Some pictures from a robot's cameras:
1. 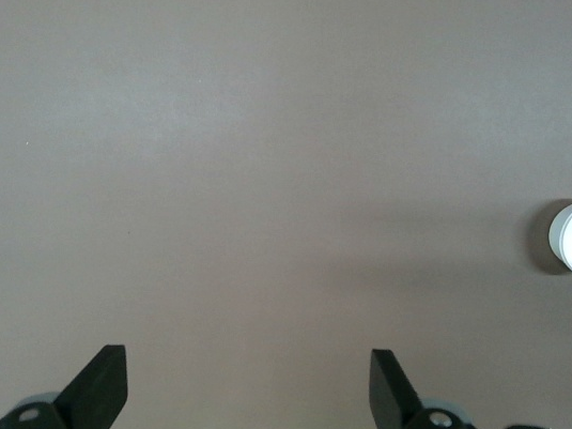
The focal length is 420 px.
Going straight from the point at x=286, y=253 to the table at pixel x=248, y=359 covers 187 mm.
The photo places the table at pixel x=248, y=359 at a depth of 667 mm.
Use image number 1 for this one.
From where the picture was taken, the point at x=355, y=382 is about 671 mm away.
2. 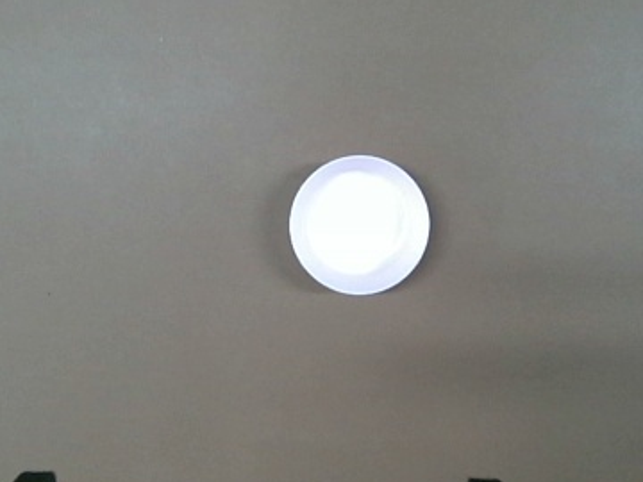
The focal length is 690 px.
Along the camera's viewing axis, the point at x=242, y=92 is 627 mm out.
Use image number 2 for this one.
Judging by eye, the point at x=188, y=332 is 645 mm from the camera.
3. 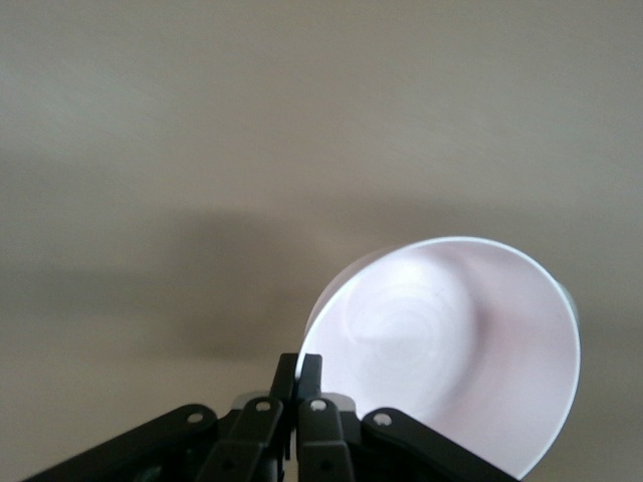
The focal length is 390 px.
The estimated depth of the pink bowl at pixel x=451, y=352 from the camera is 207 mm.
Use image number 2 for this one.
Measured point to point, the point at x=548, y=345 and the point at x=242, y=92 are 367 mm apart.
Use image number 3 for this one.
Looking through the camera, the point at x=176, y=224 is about 289 mm away.
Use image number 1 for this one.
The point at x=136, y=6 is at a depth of 601 mm.
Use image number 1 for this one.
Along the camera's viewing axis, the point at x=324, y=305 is 656 mm out.
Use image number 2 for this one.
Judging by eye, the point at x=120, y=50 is 624 mm from the camera.
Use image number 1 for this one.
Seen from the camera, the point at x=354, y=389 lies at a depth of 673 mm.
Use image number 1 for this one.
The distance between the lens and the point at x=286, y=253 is 646 mm.
